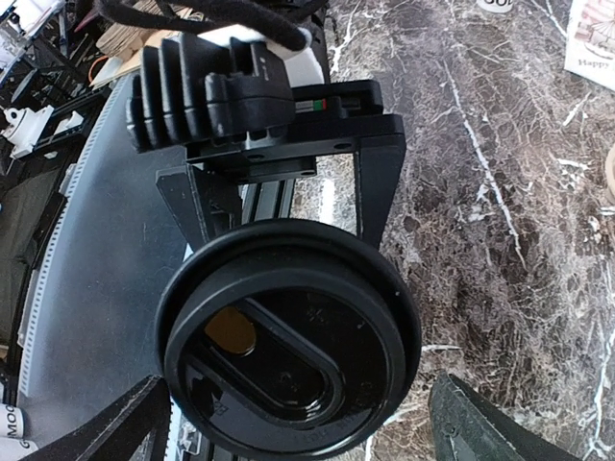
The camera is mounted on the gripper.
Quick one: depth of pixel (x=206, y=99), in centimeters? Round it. 6
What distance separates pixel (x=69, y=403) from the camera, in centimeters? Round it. 36
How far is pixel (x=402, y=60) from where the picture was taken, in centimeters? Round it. 39
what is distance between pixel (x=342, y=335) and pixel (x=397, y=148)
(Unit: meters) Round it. 0.08
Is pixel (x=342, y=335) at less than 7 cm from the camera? no
